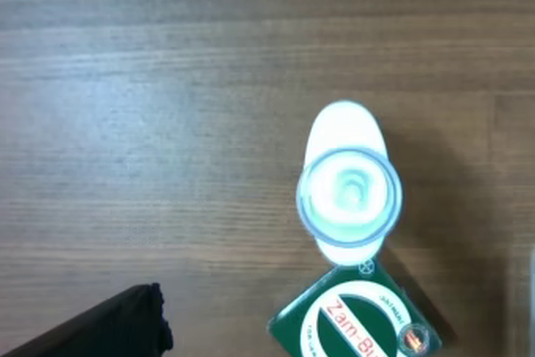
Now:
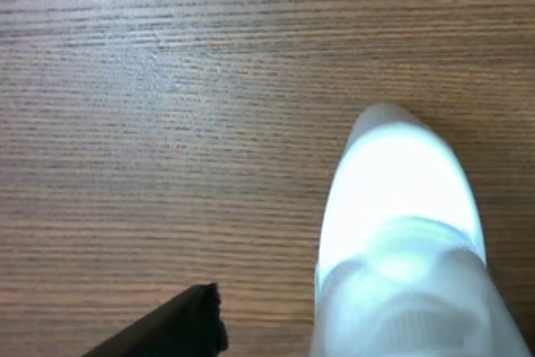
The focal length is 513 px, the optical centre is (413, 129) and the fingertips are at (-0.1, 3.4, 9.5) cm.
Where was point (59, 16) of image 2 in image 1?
[62, 64]
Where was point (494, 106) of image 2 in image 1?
[416, 119]
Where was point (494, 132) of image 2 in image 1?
[417, 137]
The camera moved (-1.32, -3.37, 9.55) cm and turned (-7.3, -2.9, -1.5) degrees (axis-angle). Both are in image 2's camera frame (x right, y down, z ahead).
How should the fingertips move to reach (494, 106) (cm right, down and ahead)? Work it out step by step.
In image 1: (416, 119)
Lens distortion: small
Without the rotation = (416, 119) rotated by (7.3, 2.9, 1.5) degrees = (443, 53)
Disparity in y = 53 - 106 = -53 px
Pixels from centre = 53 - 129 = -76 px
Depth = (focal length * move down - pixels from centre * move ahead) / disparity = (513 * (-3.37) - (-76) * 9.55) / (-53) = (-1728.81 - (-725.8)) / (-53) = -1003.01 / (-53) = 18.9 cm
Right of the camera = (x - centre x) * depth / focal length = (494 - 413) * 18.9 / 513 = 3.0 cm
Down from the camera = (y - centre y) * depth / focal length = (106 - 129) * 18.9 / 513 = -0.8 cm
Offset = (right, down, depth) - fingertips = (3.0, -0.8, 18.9) - (-0.1, 3.4, 9.5) = (3.1, -4.2, 9.4) cm
Between the fingers? no
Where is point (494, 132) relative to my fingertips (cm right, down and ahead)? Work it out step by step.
In image 1: (417, 137)
Lens distortion: small
Without the rotation = (417, 137) rotated by (7.3, 2.9, 1.5) degrees = (444, 72)
Disparity in y = 72 - 132 = -60 px
Pixels from centre = 72 - 129 = -57 px
Depth = (focal length * move down - pixels from centre * move ahead) / disparity = (513 * (-3.37) - (-57) * 9.55) / (-60) = (-1728.81 - (-544.35)) / (-60) = -1184.46 / (-60) = 19.7 cm
Right of the camera = (x - centre x) * depth / focal length = (494 - 413) * 19.7 / 513 = 3.1 cm
Down from the camera = (y - centre y) * depth / focal length = (132 - 129) * 19.7 / 513 = 0.1 cm
Offset = (right, down, depth) - fingertips = (3.1, 0.1, 19.7) - (-0.1, 3.4, 9.5) = (3.2, -3.3, 10.2) cm
Between the fingers? no
